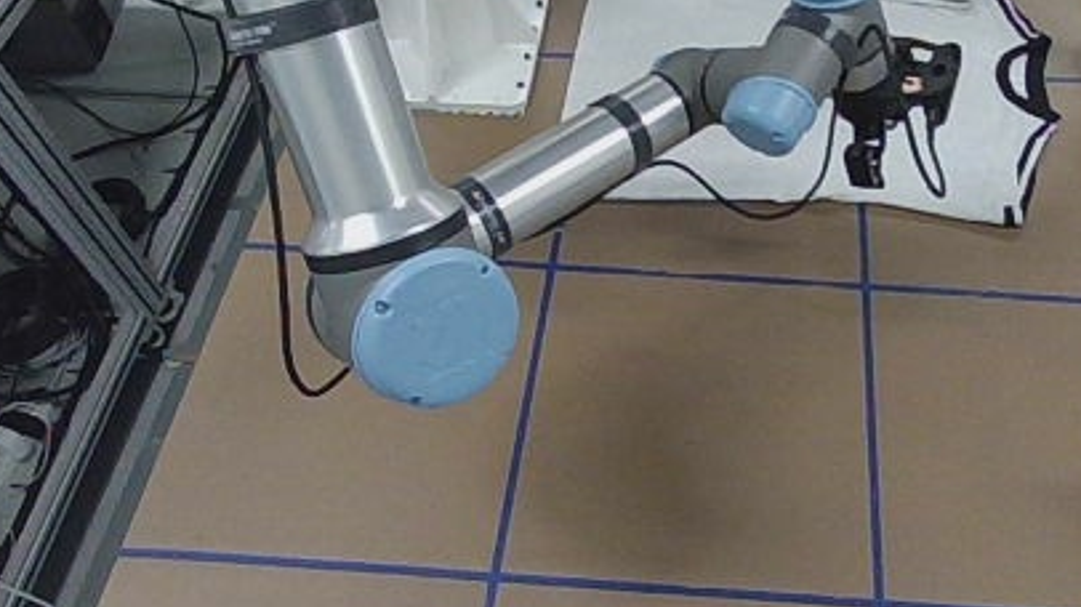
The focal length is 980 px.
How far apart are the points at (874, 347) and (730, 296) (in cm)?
18.7
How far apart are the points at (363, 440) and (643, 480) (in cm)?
32.2
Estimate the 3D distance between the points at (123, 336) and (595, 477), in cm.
145.2
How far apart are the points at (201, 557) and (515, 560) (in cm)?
33.0
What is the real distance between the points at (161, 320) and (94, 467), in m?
0.334
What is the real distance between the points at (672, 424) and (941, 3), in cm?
88.3
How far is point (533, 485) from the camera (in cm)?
108.5
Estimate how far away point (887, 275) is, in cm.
125.2
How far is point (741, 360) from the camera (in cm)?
117.6
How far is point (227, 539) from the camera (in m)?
1.050
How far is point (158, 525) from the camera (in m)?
1.056
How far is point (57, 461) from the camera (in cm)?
187.2
